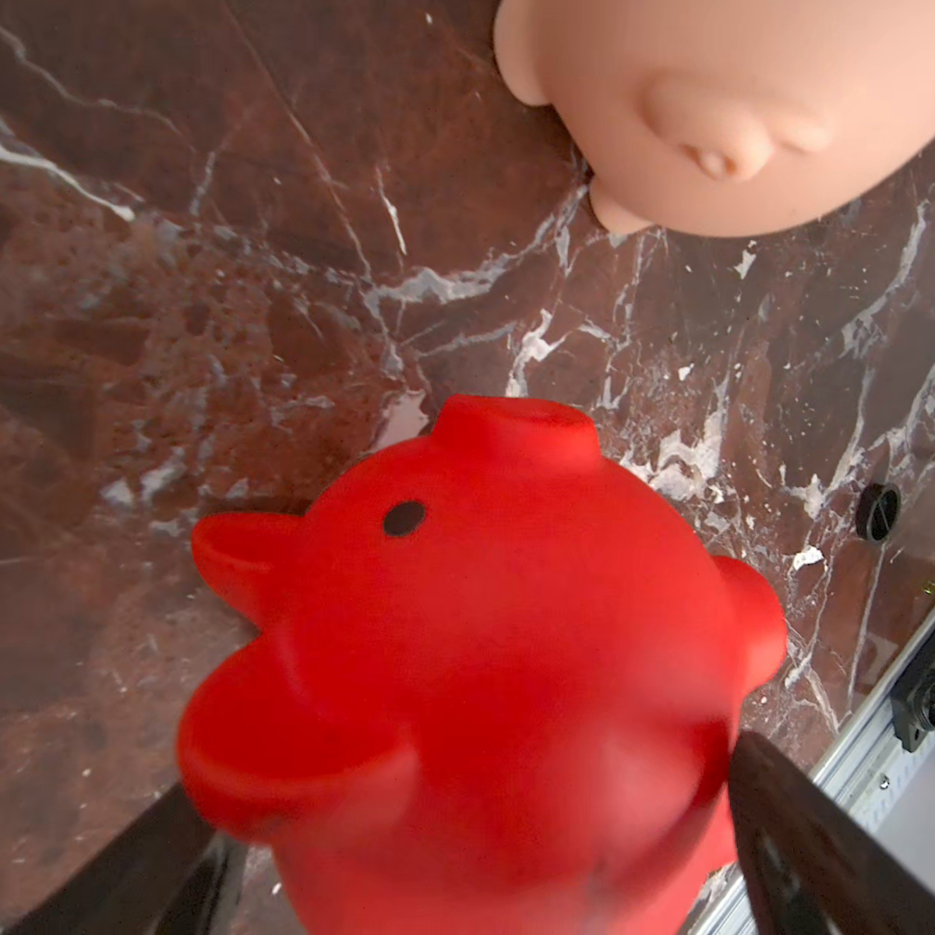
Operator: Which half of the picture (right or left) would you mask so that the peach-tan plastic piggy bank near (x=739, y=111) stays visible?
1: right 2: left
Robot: 2
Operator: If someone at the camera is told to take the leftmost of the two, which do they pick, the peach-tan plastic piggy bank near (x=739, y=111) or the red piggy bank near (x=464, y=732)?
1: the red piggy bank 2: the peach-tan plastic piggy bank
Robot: 1
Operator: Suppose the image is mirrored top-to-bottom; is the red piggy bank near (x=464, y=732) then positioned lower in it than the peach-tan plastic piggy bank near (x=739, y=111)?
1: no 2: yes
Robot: 1
